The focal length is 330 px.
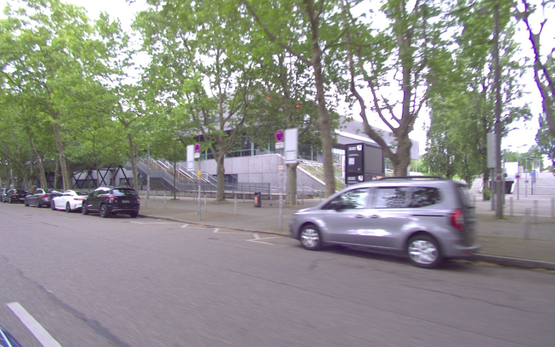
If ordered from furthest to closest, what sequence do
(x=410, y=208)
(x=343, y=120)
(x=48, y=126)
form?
(x=48, y=126) → (x=343, y=120) → (x=410, y=208)

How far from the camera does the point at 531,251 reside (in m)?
7.67

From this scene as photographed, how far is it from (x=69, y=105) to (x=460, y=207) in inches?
866

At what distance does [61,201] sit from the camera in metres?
20.2

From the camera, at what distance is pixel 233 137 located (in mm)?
29902

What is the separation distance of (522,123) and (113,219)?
3662cm

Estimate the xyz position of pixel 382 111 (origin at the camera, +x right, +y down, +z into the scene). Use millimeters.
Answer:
(5736, -3312, 18190)

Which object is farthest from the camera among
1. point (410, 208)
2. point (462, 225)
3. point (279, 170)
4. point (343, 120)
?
point (279, 170)

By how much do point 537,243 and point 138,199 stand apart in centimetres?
1635

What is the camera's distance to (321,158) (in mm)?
12014

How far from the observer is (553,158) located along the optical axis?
5458cm

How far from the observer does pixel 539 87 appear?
1628cm

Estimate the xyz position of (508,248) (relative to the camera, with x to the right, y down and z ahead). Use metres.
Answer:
(5.55, 1.76, 8.04)

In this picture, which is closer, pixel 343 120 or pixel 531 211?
pixel 531 211

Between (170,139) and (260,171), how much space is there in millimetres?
18859

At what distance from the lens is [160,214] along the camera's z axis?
1725 cm

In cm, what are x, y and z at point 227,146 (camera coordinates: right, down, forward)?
(-436, -223, 2797)

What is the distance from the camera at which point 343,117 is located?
27827mm

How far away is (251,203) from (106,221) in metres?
14.0

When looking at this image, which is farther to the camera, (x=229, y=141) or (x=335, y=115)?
(x=229, y=141)

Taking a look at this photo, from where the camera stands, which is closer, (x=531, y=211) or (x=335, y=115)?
(x=531, y=211)

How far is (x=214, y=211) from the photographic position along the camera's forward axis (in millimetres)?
18398

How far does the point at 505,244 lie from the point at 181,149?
30962 millimetres
